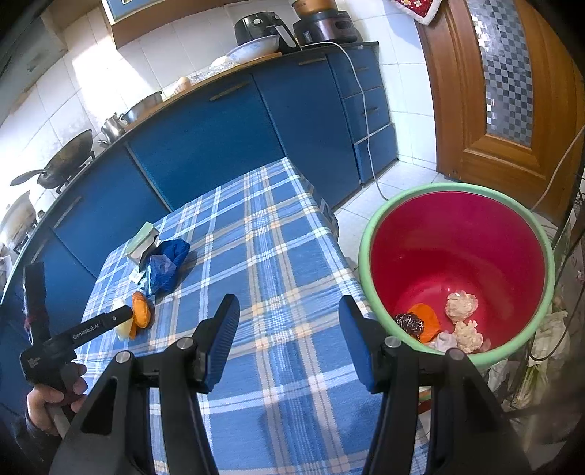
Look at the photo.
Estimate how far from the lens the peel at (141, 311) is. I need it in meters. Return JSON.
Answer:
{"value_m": 0.235}
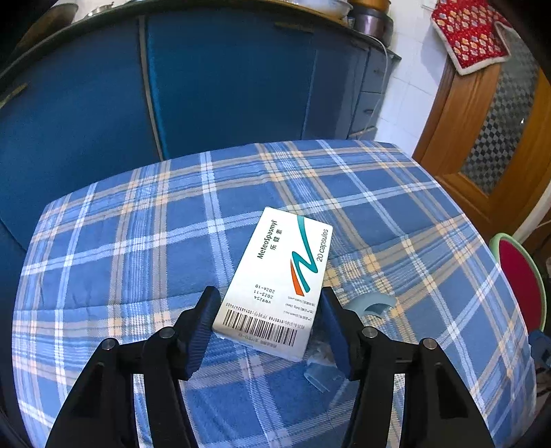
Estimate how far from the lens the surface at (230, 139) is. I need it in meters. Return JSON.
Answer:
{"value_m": 0.478}
